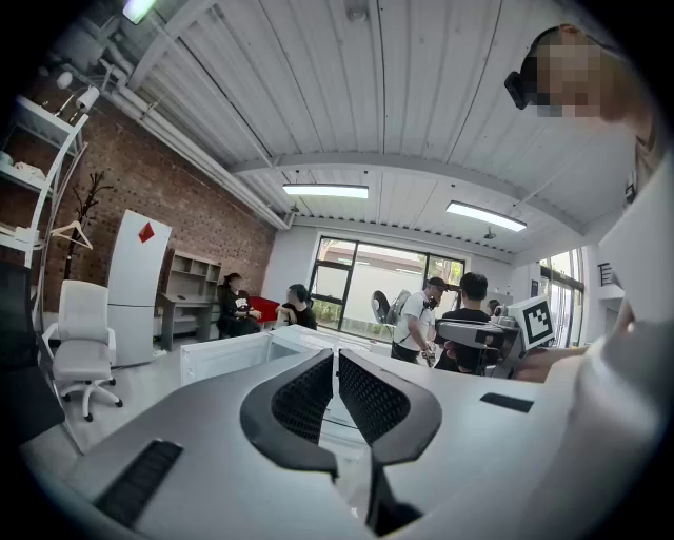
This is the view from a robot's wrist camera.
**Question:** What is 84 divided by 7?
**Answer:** 84 divided by 7 is 12.

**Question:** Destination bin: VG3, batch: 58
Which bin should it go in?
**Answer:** Bin VG3

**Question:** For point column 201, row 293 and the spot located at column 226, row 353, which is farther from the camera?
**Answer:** point column 201, row 293

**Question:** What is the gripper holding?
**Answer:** Nothing that can be seen

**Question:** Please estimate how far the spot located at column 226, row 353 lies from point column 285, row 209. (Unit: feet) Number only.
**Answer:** 12.4

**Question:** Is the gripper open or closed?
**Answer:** The gripper looks closed or nearly closed, with its fingertips close together.

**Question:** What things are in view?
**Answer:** Gripper, people, white office chair, fridge, shelves, coat stand, windows, ceiling lights

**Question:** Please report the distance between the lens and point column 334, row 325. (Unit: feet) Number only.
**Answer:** 12.2

